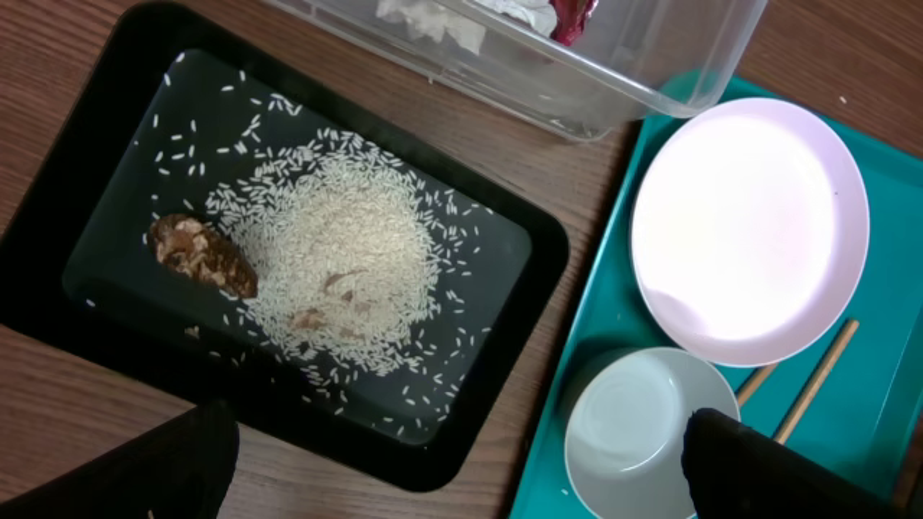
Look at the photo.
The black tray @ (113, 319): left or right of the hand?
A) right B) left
B) left
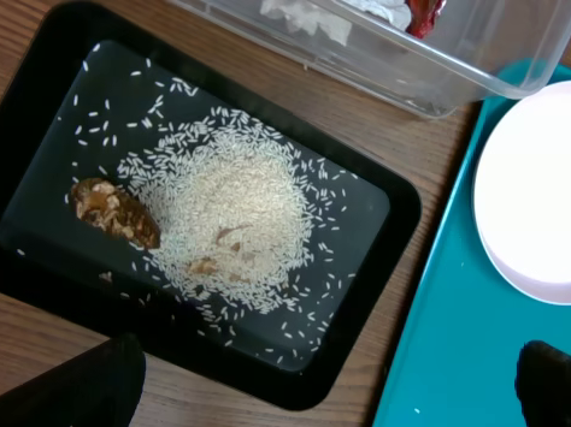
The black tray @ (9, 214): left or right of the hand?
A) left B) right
A) left
